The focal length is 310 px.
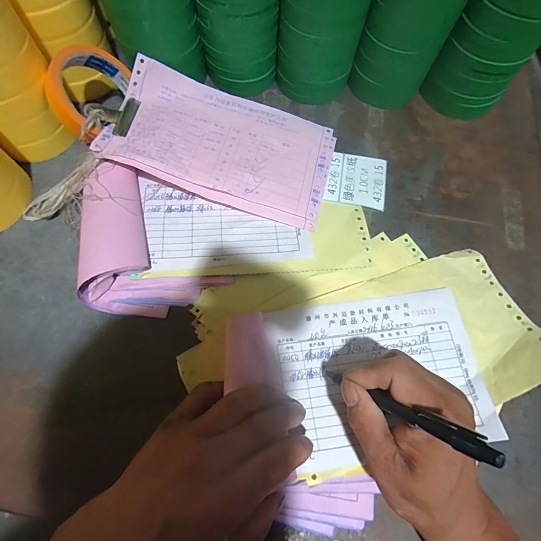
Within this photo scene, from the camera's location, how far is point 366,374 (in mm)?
213

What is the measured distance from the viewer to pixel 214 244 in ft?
1.027

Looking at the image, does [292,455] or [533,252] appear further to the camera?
[533,252]

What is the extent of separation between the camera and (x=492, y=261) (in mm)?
319

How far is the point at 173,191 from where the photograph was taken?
33.6 centimetres

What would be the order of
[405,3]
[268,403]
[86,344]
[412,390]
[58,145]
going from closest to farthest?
[412,390], [268,403], [86,344], [405,3], [58,145]

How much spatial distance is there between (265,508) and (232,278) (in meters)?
0.183

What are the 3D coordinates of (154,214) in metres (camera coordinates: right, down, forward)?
(-0.121, -0.058, 0.320)

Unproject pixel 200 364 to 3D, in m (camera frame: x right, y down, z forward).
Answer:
(-0.062, 0.083, 0.271)

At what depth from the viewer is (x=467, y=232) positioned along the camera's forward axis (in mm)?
331

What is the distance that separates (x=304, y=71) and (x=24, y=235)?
0.357m

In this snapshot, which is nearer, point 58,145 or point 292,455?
point 292,455

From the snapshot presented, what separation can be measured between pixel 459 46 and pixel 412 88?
0.185 feet

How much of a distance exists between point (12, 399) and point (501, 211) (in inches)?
20.11

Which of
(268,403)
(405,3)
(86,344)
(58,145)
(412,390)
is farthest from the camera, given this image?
(58,145)

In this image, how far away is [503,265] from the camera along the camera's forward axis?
0.319 m

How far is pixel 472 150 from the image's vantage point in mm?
374

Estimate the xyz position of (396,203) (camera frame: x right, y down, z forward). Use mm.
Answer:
(141, -76, 347)

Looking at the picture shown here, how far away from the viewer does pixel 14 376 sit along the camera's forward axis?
0.263 m

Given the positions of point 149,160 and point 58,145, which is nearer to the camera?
point 149,160

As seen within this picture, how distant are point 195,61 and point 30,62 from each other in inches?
6.71

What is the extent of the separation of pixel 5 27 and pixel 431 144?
440mm

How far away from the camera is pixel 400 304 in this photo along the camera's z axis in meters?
0.291
